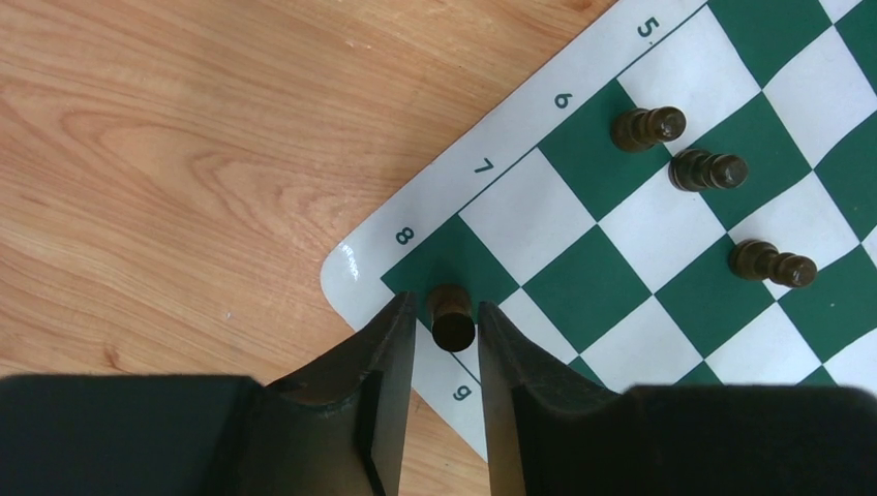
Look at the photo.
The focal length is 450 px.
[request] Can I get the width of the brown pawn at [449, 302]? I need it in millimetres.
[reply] 13 millimetres
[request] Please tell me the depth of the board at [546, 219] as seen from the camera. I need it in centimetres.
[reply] 16.5 centimetres
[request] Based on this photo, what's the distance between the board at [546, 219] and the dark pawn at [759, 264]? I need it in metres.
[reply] 0.079 metres
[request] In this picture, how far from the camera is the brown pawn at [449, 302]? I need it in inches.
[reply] 6.0 inches
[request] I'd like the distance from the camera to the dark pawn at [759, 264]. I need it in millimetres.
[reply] 161 millimetres
